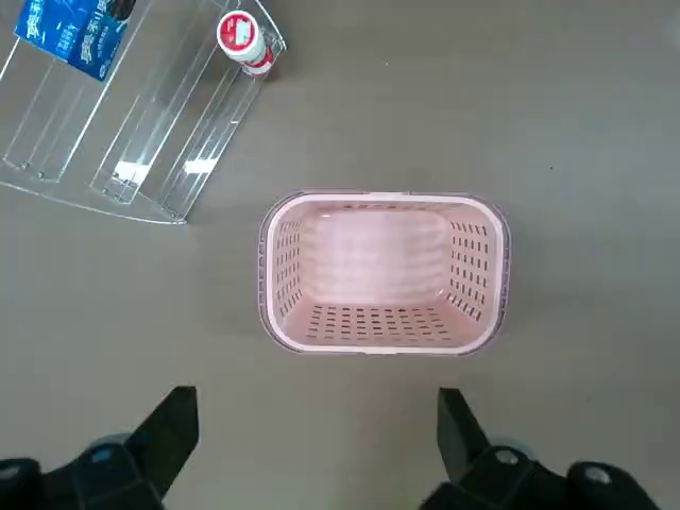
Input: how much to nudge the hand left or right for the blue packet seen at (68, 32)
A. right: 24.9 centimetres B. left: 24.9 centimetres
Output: B
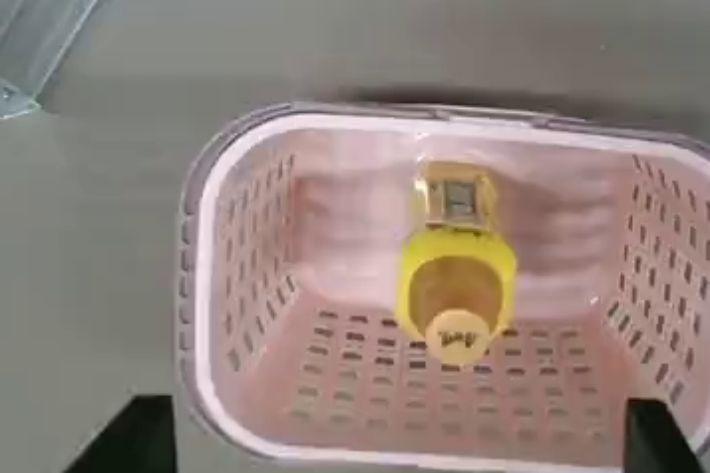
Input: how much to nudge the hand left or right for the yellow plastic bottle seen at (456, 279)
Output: Right: 1.0 centimetres
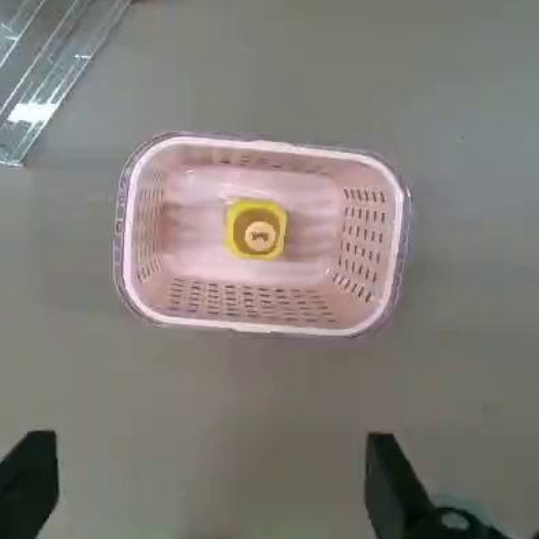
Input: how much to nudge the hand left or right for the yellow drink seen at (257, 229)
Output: Right: 1.6 centimetres
